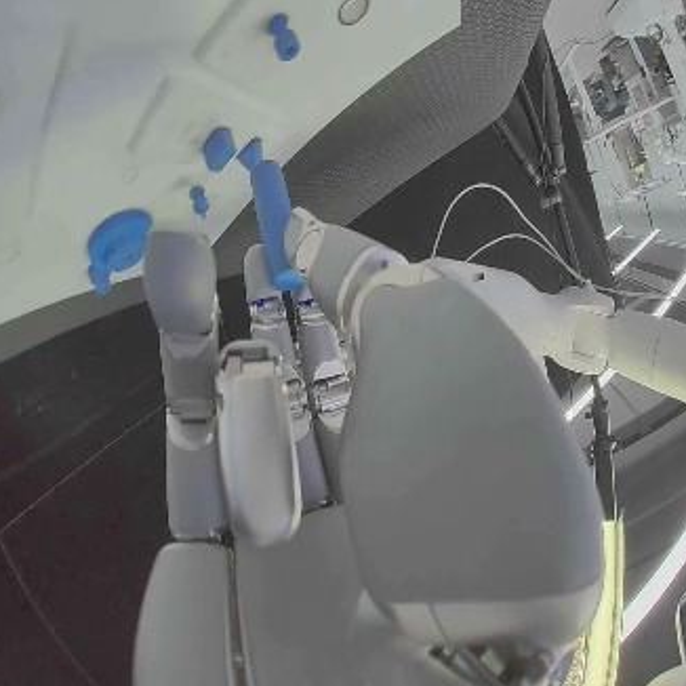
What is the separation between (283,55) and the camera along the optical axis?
0.123m

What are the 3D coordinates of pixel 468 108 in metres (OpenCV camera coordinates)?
(0.198, -0.311, 0.376)

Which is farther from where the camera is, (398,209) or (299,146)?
(398,209)

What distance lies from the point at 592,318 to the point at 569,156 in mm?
1134

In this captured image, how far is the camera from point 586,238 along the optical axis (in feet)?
3.305

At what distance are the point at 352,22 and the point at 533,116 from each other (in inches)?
25.96

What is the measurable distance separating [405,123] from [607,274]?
1411 mm

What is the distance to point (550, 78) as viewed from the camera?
15.87 inches

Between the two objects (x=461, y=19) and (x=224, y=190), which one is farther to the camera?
(x=224, y=190)

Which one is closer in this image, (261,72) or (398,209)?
(261,72)

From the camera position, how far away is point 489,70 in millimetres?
275

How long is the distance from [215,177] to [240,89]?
0.094m

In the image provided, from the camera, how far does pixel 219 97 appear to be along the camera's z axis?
151mm

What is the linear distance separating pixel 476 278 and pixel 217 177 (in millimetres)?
293

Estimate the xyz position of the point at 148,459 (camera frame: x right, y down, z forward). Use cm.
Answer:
(-53.1, 25.1, 66.2)

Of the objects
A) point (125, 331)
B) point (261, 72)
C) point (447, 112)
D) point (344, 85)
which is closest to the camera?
point (261, 72)

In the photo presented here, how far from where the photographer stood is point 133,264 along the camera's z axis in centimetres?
22.0

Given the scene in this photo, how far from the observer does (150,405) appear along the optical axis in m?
0.700

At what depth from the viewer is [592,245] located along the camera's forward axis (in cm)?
100.8

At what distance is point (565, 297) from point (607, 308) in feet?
0.257

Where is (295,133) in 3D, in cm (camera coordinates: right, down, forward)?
(-4.9, -15.9, 24.4)

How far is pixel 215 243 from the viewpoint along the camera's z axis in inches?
14.34

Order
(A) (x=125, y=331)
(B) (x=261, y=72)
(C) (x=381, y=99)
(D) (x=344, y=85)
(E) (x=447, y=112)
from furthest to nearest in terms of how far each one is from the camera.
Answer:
(A) (x=125, y=331)
(E) (x=447, y=112)
(C) (x=381, y=99)
(D) (x=344, y=85)
(B) (x=261, y=72)
